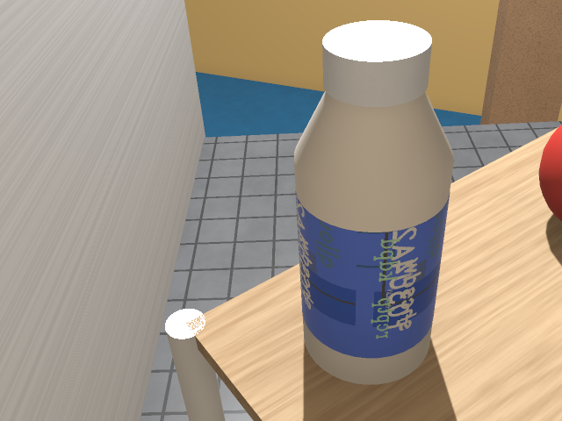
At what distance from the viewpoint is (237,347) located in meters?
0.238

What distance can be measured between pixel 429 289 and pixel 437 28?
235.8 cm

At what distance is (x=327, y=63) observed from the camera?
166 millimetres

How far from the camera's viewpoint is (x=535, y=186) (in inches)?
12.25

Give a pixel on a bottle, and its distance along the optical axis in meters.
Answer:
[371, 204], 0.171 meters

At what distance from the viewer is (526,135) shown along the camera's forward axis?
0.937m

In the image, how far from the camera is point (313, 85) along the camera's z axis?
2.769 m

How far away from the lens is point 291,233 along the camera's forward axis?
30.72 inches

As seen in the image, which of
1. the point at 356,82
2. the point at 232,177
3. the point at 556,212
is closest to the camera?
the point at 356,82

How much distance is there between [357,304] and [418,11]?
2370 millimetres

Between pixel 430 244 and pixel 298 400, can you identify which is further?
pixel 298 400

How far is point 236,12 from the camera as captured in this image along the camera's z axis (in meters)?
2.726

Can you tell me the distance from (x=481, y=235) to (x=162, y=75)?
52.0cm

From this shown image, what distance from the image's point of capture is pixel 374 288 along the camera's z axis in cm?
19.1

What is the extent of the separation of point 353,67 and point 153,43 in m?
0.566

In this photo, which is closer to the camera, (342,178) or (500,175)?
(342,178)

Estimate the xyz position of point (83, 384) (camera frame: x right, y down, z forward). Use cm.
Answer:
(-14.2, 12.6, 43.7)

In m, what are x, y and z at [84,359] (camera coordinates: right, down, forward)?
(-0.143, 0.108, 0.441)
